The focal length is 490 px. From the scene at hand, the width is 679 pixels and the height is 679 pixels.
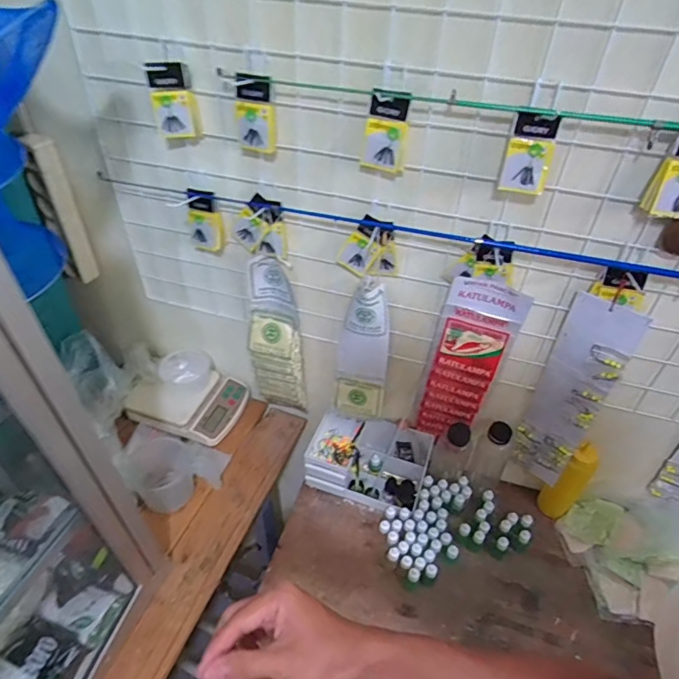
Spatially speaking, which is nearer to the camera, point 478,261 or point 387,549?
point 478,261

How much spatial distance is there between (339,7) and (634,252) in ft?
1.54

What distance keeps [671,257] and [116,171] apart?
81.1 cm

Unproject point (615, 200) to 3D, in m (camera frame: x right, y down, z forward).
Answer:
(0.339, -0.171, 0.601)

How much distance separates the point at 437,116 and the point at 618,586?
824 mm

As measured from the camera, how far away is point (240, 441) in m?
0.97

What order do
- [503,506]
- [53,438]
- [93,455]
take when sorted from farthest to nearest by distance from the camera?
1. [503,506]
2. [93,455]
3. [53,438]

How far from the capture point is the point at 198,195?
0.76m

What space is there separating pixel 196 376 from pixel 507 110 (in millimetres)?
750

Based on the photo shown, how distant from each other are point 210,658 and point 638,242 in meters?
0.65

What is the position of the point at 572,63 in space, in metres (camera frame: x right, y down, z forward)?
(0.259, -0.307, 0.545)

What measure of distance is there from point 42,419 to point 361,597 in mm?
618

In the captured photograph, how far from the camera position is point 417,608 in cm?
83.9

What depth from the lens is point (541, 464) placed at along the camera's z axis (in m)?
0.88

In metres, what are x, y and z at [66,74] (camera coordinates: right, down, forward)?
(-0.390, -0.379, 0.700)

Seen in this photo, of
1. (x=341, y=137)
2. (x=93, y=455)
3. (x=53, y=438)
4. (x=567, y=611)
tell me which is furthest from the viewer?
(x=567, y=611)

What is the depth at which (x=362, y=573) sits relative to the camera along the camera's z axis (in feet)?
2.87

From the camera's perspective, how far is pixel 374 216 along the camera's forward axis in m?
0.71

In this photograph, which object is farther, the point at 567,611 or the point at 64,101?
the point at 567,611

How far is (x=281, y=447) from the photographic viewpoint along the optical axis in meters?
0.97

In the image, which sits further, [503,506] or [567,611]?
[503,506]

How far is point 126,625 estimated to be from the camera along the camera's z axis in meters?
0.69

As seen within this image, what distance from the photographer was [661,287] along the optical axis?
0.64m
